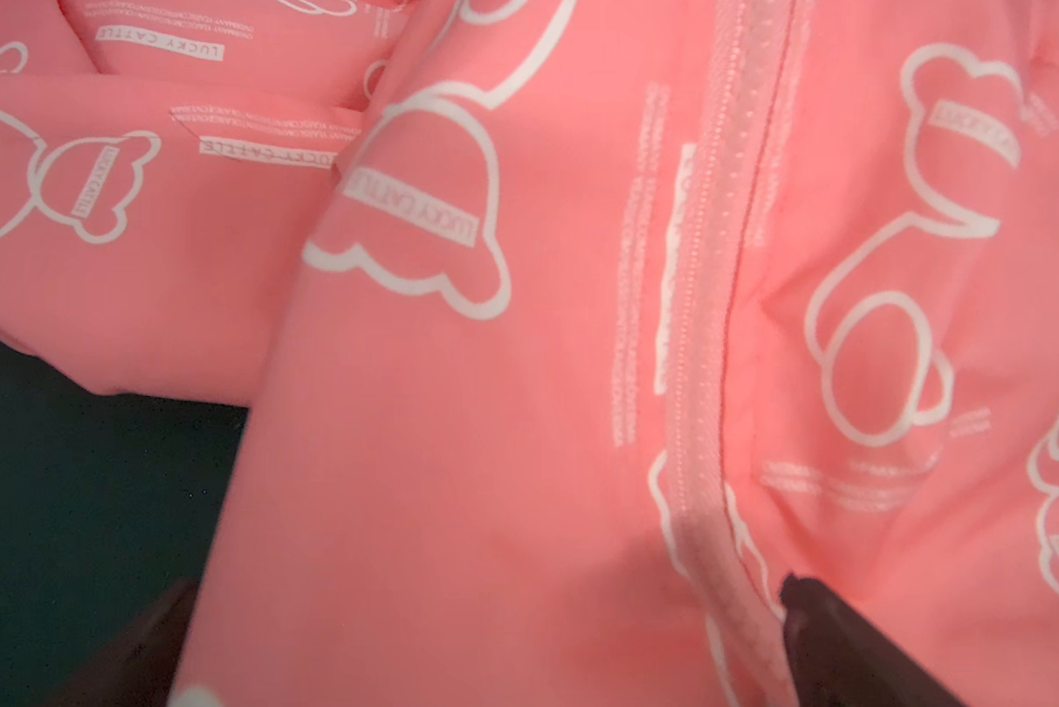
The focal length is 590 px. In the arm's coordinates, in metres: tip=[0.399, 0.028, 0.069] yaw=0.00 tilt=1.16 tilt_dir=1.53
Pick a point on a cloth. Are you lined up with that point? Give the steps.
Cloth: at (804, 246)
Spot straight below the gripper: (470, 690)
Gap right in the picture ≈ 0.053 m
Gap up in the picture ≈ 0.052 m
Picture right, in the arm's axes = (cos(yaw), sin(yaw)) = (cos(0.00), sin(0.00)) = (1.000, 0.000)
Picture up, in the arm's axes = (-sin(yaw), cos(yaw)) = (0.000, 1.000)
Move = gap right × picture right + gap up × picture up = 0.053 × (1.000, 0.000) + 0.052 × (0.000, 1.000) = (0.053, 0.052) m
New position = tip + move = (0.399, 0.028) + (0.053, 0.052) = (0.452, 0.080) m
Length of the move = √(0.053² + 0.052²) = 0.074 m
Lined up (within 0.02 m)? 0.074 ≥ 0.02, so no
